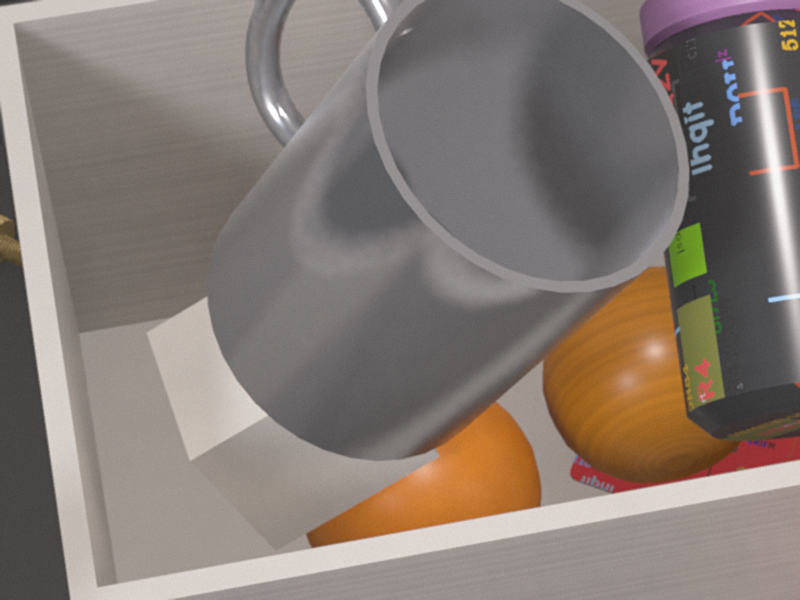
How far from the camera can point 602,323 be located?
2.553ft

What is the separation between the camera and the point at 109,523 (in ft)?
2.679

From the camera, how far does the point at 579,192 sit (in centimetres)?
67.2

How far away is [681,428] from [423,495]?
89mm

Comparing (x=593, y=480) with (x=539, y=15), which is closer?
(x=539, y=15)

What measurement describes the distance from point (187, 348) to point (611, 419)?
0.139 metres

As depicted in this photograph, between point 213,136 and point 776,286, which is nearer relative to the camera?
point 776,286

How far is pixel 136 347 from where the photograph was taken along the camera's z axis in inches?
33.64

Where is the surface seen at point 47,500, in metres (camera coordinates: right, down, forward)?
(-0.118, 0.067, 0.825)

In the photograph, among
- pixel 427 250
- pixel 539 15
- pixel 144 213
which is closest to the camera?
pixel 427 250

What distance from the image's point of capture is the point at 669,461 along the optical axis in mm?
784

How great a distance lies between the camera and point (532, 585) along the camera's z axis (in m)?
0.650

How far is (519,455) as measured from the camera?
0.760 m

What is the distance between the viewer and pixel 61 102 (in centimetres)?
75.2

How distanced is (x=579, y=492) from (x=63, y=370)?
0.229 meters

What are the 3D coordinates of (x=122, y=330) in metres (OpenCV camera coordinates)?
(-0.096, 0.011, 0.858)

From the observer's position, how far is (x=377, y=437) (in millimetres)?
668

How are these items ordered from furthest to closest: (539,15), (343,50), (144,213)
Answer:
(144,213)
(343,50)
(539,15)

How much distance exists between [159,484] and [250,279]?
7.32 inches

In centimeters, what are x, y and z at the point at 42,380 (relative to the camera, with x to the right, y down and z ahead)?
(-9.4, 2.1, 65.1)

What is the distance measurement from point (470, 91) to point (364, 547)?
133mm

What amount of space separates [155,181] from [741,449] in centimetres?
21.5

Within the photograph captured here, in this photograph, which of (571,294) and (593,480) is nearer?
(571,294)
